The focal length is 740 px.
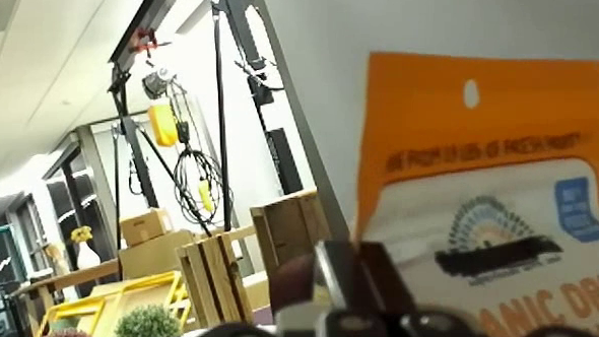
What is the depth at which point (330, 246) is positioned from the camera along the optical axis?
164mm

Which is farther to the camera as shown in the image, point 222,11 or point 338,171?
point 222,11

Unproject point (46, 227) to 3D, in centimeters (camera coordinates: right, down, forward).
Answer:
(-225.8, 52.6, 641.3)

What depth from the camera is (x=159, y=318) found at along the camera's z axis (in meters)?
1.25

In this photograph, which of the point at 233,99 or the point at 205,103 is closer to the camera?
the point at 233,99

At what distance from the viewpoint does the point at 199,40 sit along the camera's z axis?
4.57 meters

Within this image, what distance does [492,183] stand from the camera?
19.0cm

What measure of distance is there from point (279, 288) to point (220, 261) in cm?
43.9

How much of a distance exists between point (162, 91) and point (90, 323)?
4.970 ft

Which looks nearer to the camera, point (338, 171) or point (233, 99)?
point (338, 171)

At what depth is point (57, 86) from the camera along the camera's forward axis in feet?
19.54

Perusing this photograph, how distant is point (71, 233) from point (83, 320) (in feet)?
5.89

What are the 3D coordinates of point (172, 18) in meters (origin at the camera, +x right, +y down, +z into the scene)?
(-0.821, -0.956, 4.758)

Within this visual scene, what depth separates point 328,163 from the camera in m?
2.32

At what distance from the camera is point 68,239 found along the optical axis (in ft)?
20.52

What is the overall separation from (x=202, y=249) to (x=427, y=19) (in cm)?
125.2

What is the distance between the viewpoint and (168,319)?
126.5 cm
